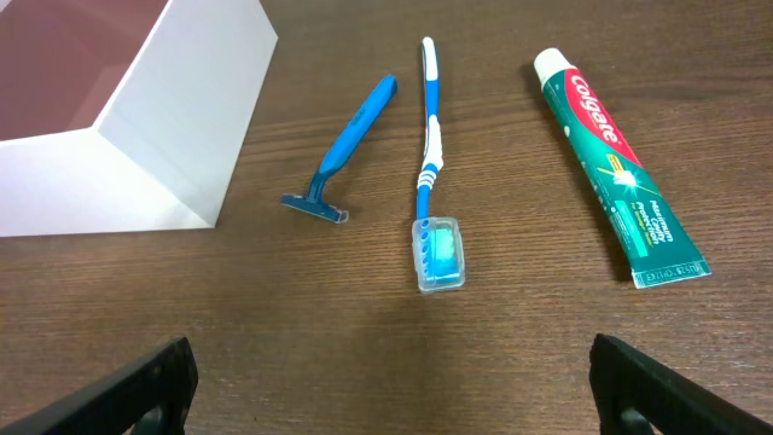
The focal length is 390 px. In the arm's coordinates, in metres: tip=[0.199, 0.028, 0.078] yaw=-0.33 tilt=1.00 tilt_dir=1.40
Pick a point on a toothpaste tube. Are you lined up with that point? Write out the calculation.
Toothpaste tube: at (667, 260)
Going straight down, the gripper lands at: (430, 402)
Error right in the picture: about 0.107 m
Error up in the picture: about 0.052 m
Picture right, in the arm's axes = (cos(yaw), sin(yaw)) = (cos(-0.33), sin(-0.33)) = (0.946, -0.324)
Picture up, in the arm's axes = (-sin(yaw), cos(yaw)) = (0.324, 0.946)
Move = error right * picture right + error up * picture up = 0.107 * (0.946, -0.324) + 0.052 * (0.324, 0.946) = (0.118, 0.015) m
Goal = tip + move = (0.199, 0.028) + (0.118, 0.015) = (0.317, 0.043) m
Length of the move = sqrt(0.118^2 + 0.015^2) = 0.119 m
Lined up (within 0.02 m)? 0.119 >= 0.02, so no
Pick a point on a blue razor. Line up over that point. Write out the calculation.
Blue razor: at (309, 204)
Going straight down, the gripper lands at: (430, 402)
Error right in the picture: about -0.065 m
Error up in the picture: about 0.106 m
Picture right, in the arm's axes = (cos(yaw), sin(yaw)) = (cos(-0.33), sin(-0.33)) = (0.946, -0.324)
Picture up, in the arm's axes = (-sin(yaw), cos(yaw)) = (0.324, 0.946)
Move = error right * picture right + error up * picture up = -0.065 * (0.946, -0.324) + 0.106 * (0.324, 0.946) = (-0.027, 0.121) m
Goal = tip + move = (0.199, 0.028) + (-0.027, 0.121) = (0.172, 0.149) m
Length of the move = sqrt((-0.027)^2 + 0.121^2) = 0.124 m
Lined up before moving (within 0.02 m)? 0.124 >= 0.02, so no
